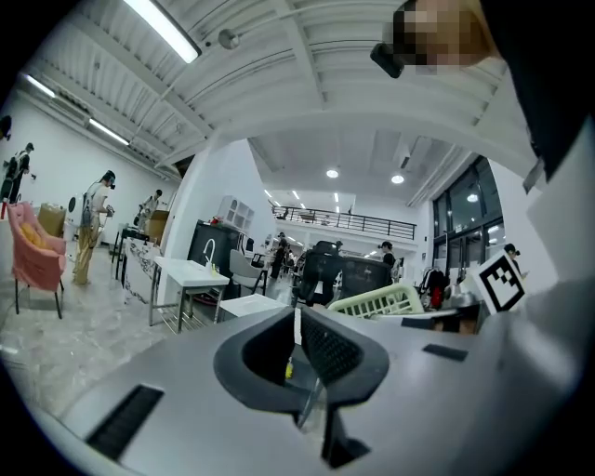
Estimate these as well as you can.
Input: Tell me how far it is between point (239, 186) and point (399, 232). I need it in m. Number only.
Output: 6.81
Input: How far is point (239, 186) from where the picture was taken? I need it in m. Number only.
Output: 3.47
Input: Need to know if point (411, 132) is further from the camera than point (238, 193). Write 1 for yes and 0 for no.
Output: 0
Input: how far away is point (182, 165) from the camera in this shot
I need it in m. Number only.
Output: 2.80
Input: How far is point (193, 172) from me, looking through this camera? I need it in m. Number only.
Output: 1.63
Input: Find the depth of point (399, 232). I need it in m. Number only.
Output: 5.72
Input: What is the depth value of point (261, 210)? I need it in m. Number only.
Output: 4.62
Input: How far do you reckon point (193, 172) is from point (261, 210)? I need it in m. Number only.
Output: 3.00
